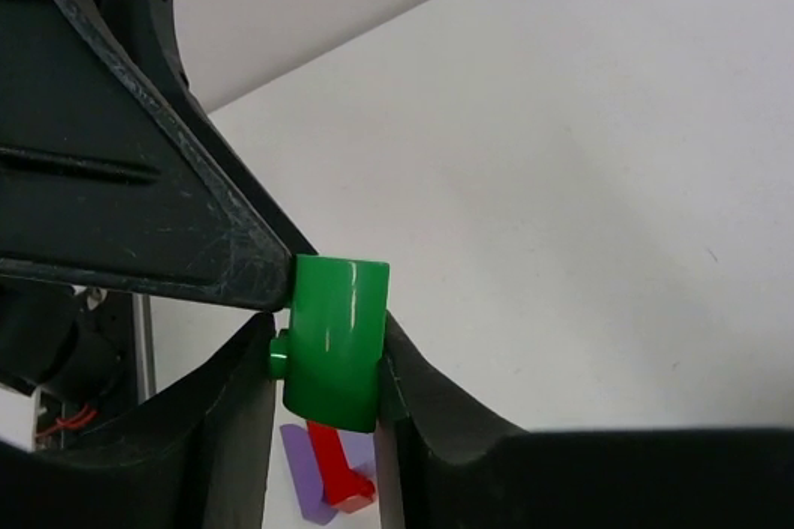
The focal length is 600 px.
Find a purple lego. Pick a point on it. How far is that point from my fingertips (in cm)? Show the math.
Where the fingertips would meet: pixel (325, 324), depth ≈ 14.9 cm
Purple lego: pixel (307, 483), depth ≈ 37.4 cm
Forward = object depth - fingertip depth = 37.4 - 14.9 = 22.5 cm
Right of the fingertips ≈ -1.9 cm
Down from the fingertips ≈ 12.9 cm
Straight-line distance = √(forward² + right² + down²) = √(22.5² + (-1.9)² + 12.9²) = 26.0 cm
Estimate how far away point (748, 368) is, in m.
0.343
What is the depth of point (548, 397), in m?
0.377
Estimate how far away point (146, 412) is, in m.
0.086
